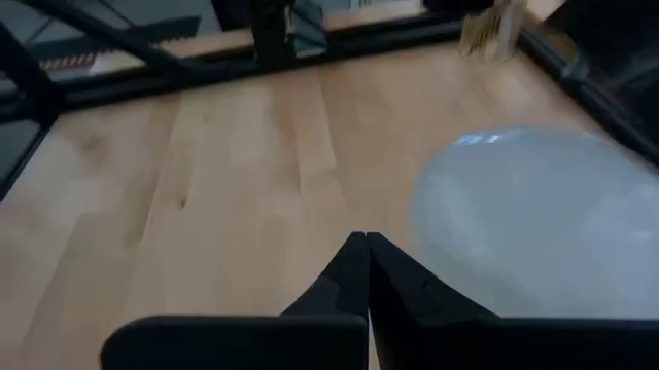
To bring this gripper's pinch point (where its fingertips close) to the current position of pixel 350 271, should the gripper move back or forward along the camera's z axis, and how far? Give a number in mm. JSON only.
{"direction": "back", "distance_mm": 33}

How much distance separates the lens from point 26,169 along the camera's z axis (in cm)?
44.6

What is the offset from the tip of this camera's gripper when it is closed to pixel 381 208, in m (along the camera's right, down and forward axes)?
(0.038, 0.002, 0.227)

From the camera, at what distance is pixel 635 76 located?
136 mm

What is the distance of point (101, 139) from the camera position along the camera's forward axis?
0.47m

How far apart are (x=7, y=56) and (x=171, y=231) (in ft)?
1.22

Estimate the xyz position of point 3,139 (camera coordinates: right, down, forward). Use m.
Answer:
(-0.489, -0.072, 0.493)

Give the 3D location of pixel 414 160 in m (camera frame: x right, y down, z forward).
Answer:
(0.090, -0.030, 0.372)

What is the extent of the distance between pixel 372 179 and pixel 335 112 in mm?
129

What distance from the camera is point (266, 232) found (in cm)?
33.4

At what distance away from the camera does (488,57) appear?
1.567ft

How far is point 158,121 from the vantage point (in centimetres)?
48.0

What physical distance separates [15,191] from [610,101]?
0.72 m

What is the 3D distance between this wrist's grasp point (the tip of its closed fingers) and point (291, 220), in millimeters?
236

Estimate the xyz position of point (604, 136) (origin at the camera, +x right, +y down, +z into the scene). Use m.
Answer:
(0.295, -0.056, 0.361)

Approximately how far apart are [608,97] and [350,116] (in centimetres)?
29.5

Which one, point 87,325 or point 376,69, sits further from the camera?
point 376,69

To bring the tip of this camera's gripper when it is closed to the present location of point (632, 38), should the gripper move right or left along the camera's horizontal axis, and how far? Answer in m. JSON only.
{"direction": "right", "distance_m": 0.111}

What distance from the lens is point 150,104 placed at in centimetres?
51.3

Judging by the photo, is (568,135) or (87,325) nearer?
(87,325)

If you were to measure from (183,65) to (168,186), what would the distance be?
221 millimetres

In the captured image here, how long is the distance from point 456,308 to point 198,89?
1.796 ft

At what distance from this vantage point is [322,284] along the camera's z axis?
0.07 metres

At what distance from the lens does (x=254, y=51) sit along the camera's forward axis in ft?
1.69

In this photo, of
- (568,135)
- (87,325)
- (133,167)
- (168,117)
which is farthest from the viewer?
(168,117)

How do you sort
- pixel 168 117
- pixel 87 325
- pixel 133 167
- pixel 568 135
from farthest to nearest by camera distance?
pixel 168 117
pixel 133 167
pixel 568 135
pixel 87 325

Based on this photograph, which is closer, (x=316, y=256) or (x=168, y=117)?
(x=316, y=256)
